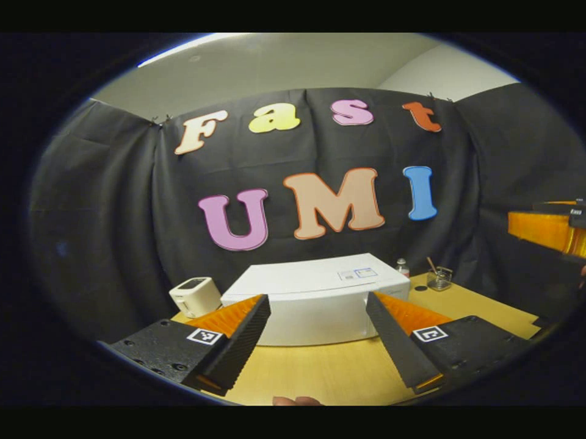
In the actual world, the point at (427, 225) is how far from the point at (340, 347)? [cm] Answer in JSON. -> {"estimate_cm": 59.7}
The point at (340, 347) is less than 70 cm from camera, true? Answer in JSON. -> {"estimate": true}
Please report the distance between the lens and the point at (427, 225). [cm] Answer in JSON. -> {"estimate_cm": 62.5}
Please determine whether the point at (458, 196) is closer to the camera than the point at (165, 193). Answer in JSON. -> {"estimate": true}
